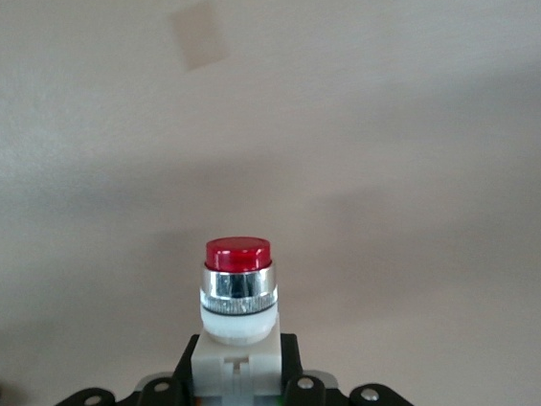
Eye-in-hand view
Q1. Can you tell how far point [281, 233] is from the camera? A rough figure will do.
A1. 0.22m

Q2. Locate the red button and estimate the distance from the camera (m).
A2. [237, 303], 0.12m

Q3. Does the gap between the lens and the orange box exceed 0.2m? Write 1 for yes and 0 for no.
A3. I can't answer that: there isn't an orange box in the photo.

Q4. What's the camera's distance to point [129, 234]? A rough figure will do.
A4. 0.21m

